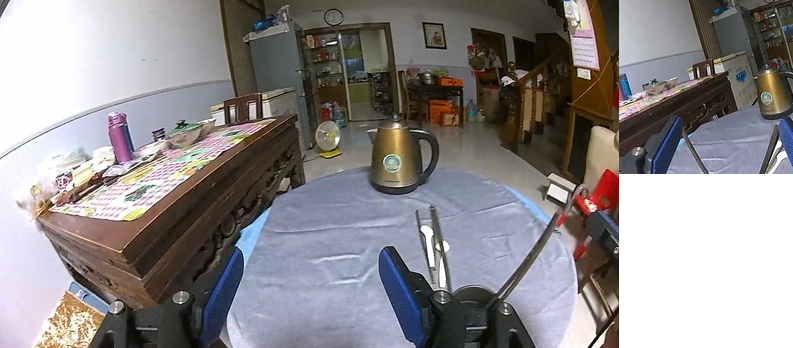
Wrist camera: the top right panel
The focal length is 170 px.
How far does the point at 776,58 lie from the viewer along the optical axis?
4.440m

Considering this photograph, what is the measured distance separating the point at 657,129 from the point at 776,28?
15.299 ft

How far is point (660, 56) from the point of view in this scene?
6.763 ft

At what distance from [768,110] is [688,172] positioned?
1.302ft

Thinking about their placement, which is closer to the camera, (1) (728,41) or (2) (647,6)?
(2) (647,6)

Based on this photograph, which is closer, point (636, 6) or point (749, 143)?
point (749, 143)

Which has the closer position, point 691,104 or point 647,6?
point 691,104

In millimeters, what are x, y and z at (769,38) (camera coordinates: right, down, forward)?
(1855, -1420, 4495)

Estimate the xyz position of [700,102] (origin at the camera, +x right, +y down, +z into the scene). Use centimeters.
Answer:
(-3.1, 8.5, 93.3)

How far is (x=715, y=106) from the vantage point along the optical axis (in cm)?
105.2

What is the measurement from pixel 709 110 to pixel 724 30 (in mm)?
2531

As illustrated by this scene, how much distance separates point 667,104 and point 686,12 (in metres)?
2.362

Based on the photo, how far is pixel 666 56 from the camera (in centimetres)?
214.8

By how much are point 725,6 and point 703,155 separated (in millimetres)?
3202

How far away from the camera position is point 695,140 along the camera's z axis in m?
0.706

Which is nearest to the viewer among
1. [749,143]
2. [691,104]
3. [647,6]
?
[749,143]

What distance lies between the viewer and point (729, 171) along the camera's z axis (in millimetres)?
427

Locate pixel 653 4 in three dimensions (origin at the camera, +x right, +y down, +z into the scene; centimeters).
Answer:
(-76.0, -111.6, 203.9)

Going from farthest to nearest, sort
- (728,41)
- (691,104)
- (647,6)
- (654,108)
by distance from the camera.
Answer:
(728,41) → (647,6) → (691,104) → (654,108)

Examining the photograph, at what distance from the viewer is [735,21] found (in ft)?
9.834

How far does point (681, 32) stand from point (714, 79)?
1661 mm

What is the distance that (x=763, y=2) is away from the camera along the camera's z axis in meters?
4.162

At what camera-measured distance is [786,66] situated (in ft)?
13.426
